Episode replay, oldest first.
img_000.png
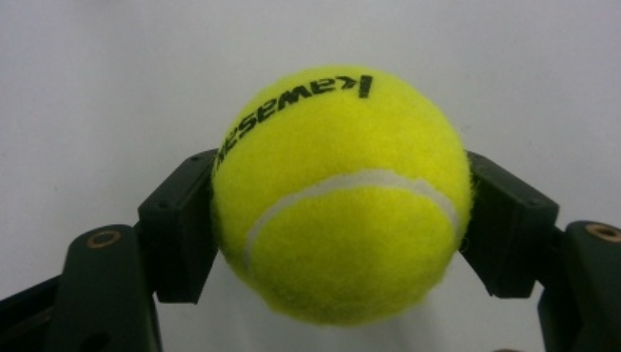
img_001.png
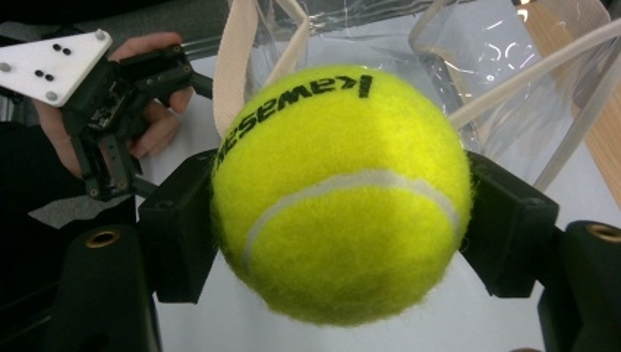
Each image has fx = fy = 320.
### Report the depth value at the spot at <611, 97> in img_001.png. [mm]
368 mm

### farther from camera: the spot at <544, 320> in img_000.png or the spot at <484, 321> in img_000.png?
the spot at <484, 321> in img_000.png

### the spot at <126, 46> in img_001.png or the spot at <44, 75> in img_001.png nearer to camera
the spot at <44, 75> in img_001.png

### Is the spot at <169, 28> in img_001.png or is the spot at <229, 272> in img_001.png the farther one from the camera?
the spot at <169, 28> in img_001.png

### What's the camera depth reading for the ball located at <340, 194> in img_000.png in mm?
62 mm

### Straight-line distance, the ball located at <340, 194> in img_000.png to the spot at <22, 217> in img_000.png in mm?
152 mm

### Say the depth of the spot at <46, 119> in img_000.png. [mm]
145 mm

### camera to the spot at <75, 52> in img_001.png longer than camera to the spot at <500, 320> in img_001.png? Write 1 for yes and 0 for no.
0

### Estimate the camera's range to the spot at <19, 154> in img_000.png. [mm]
142 mm

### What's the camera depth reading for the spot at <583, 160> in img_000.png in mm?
140 mm

